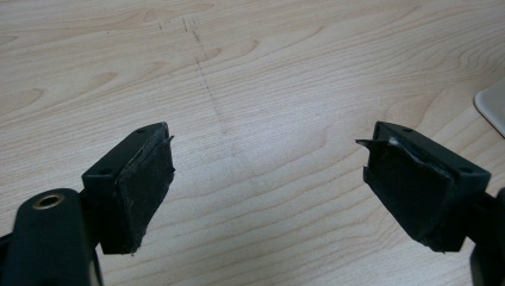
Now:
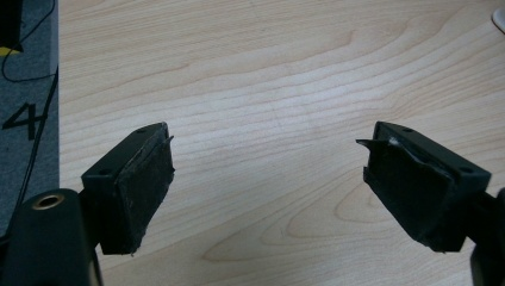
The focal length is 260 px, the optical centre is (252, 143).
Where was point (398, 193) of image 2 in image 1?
on the gripper
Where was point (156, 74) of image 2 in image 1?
hidden
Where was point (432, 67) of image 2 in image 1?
hidden
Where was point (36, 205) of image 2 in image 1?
on the gripper
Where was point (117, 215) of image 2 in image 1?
on the gripper
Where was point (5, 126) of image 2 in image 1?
out of view
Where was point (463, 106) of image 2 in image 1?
hidden
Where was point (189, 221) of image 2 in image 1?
out of view
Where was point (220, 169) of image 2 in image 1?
out of view
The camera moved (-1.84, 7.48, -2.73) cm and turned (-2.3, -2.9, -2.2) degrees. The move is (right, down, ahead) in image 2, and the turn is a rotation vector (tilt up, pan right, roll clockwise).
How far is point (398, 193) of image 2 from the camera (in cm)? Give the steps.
Same point in image 1: it moves with the camera, so can't triangulate
Estimated depth ~ 8.9 cm
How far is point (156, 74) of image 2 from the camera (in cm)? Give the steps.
Same point in image 1: hidden, so can't triangulate
Estimated depth ~ 18.4 cm
